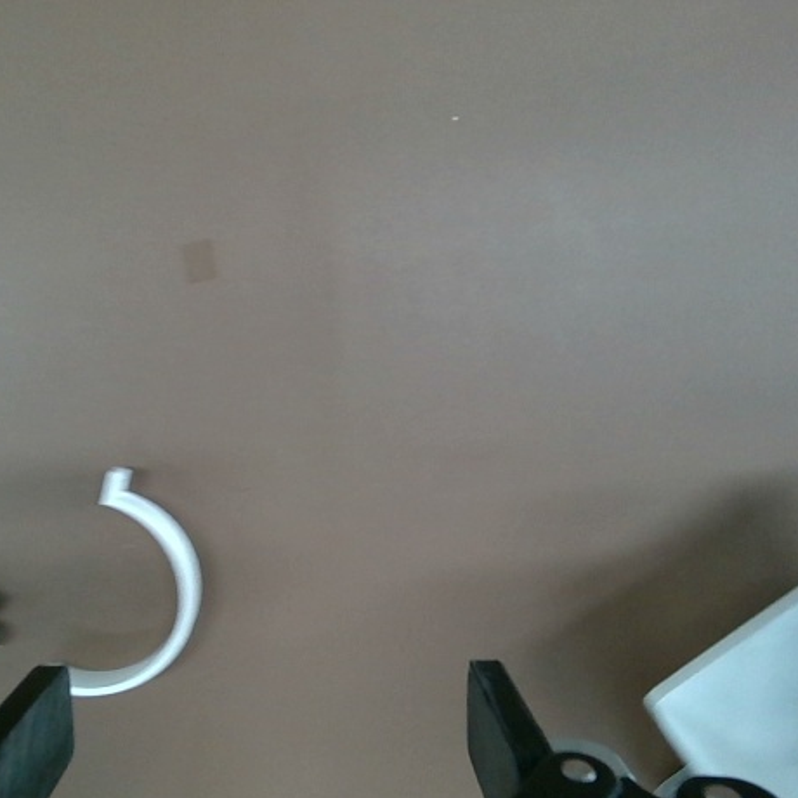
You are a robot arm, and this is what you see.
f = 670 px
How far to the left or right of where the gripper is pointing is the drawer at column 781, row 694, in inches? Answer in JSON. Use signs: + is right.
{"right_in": 11.2}
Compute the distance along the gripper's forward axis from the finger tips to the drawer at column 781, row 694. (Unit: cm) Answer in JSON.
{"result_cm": 21.8}
